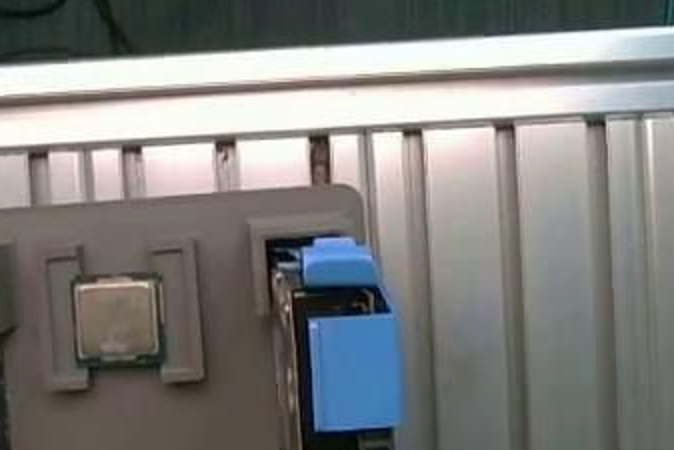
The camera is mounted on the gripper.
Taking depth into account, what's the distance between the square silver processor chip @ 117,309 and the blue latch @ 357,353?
Approximately 6.3 in.
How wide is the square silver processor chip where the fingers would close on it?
I'd estimate 1.3 in.
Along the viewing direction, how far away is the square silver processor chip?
It's 12.5 in away.
